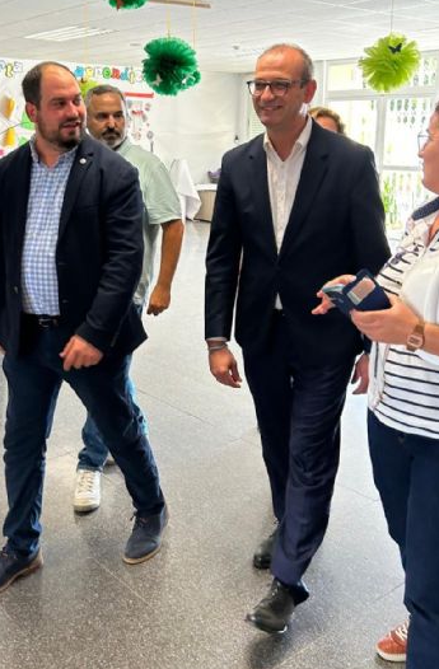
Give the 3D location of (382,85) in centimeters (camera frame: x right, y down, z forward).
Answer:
(103, -157, 439)

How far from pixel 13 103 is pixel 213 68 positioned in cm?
393

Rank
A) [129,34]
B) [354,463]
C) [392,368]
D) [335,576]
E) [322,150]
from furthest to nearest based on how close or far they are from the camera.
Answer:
[129,34] → [354,463] → [335,576] → [322,150] → [392,368]

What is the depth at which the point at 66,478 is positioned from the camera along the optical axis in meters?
3.12

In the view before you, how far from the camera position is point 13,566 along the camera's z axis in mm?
2366

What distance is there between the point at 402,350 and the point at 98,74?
12389 millimetres

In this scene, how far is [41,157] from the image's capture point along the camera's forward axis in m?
2.16

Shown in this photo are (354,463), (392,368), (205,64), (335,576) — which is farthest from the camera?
(205,64)

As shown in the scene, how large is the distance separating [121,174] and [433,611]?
147 centimetres

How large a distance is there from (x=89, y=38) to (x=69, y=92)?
8.01m

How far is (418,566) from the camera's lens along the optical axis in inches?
62.6

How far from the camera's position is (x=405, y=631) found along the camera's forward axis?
2042 mm

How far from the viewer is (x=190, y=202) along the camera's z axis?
43.3 feet

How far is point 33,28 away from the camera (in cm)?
854

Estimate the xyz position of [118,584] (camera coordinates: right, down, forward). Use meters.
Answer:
(-0.34, 0.84, 2.38)

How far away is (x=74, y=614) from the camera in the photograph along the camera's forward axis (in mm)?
2225

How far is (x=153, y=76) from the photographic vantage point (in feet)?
12.6

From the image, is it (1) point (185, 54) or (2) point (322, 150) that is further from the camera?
(1) point (185, 54)

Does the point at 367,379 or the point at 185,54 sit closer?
the point at 367,379

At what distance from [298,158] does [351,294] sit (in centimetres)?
73

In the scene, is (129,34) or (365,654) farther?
(129,34)

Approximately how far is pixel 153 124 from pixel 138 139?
0.47 meters

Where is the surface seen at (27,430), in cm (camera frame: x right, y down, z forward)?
(-62, 31, 228)
